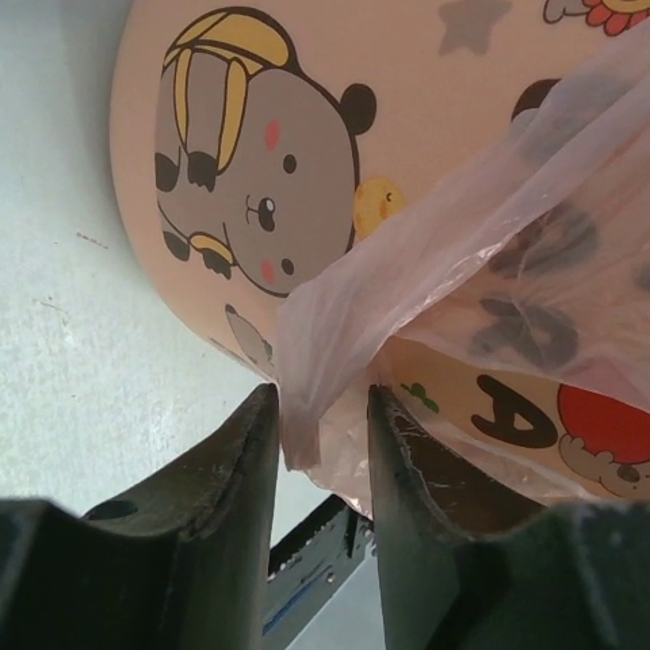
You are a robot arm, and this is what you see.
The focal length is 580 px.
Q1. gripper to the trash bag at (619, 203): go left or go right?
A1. I'm going with right.

